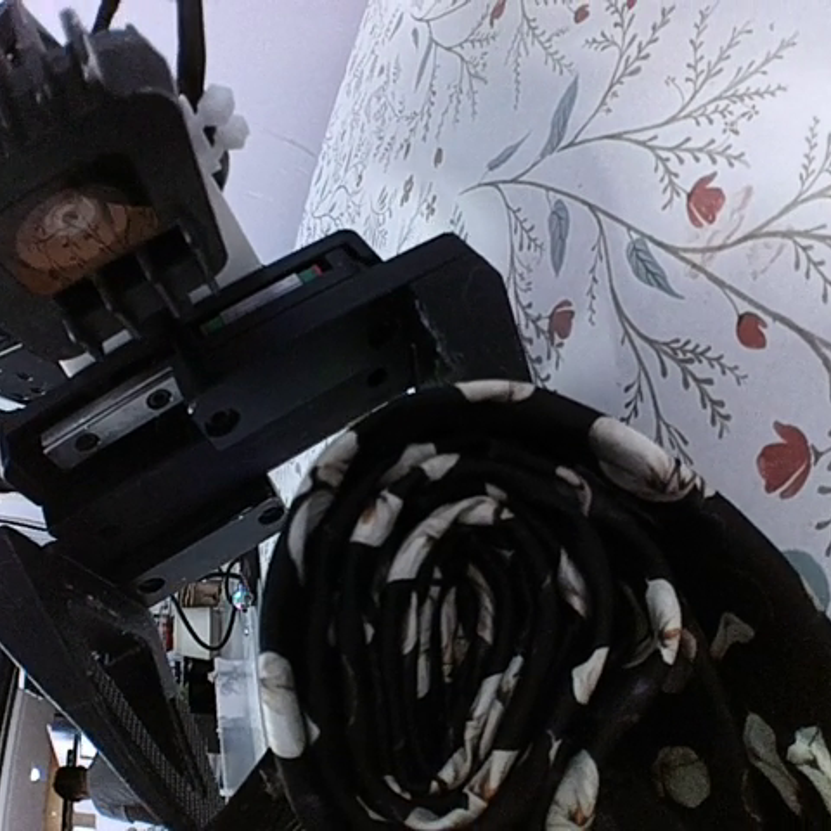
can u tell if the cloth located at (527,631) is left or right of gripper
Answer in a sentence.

The lateral correction needed for the cloth located at (527,631) is to the right.

